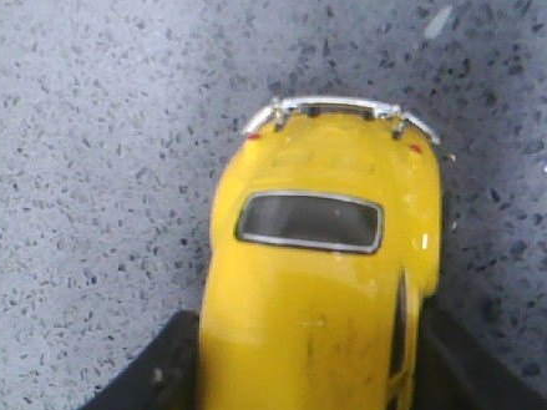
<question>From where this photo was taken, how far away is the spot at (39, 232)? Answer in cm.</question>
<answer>17.9 cm</answer>
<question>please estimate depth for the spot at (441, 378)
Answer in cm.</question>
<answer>9.0 cm</answer>
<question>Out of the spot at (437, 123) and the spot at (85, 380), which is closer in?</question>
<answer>the spot at (437, 123)</answer>
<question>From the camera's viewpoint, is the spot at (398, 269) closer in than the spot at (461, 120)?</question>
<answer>yes</answer>
